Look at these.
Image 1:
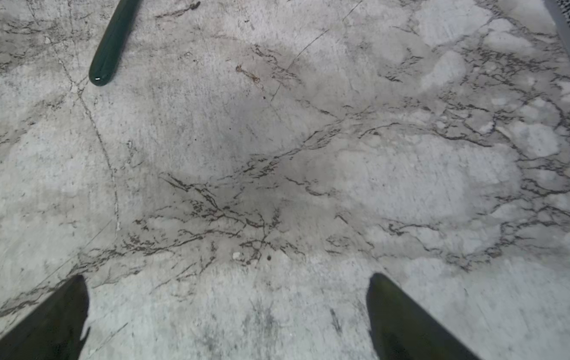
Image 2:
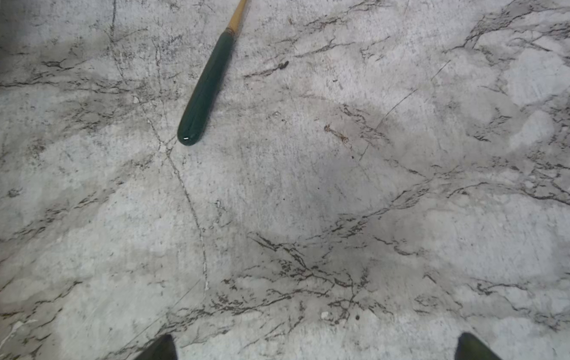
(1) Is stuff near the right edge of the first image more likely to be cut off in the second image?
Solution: yes
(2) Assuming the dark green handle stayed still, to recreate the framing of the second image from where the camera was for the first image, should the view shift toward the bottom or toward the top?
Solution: toward the top
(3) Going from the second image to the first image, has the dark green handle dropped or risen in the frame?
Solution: risen
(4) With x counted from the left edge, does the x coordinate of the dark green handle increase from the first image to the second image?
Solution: yes
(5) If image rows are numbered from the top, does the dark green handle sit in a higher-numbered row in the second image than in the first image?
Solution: yes
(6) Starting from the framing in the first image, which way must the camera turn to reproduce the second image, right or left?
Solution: left
